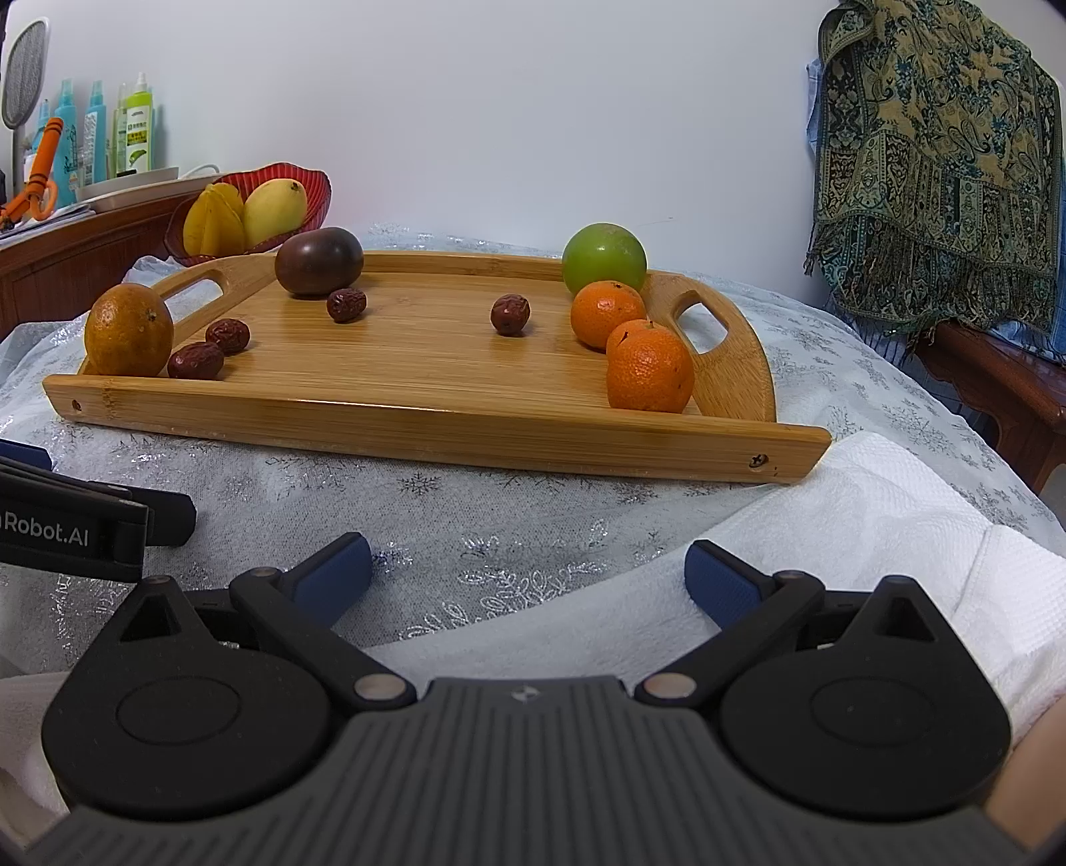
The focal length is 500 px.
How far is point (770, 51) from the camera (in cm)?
52.5
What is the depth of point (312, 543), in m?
0.150
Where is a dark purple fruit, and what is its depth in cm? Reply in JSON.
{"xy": [316, 262], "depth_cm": 30.3}
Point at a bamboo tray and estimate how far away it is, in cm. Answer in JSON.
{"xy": [405, 359], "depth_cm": 24.3}
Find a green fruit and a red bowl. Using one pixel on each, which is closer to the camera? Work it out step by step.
Green fruit: at (601, 250), depth ≈ 30.2 cm
Red bowl: at (316, 178), depth ≈ 53.2 cm
Comparison: 30.2 < 53.2
Closer: green fruit
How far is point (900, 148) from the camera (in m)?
0.454
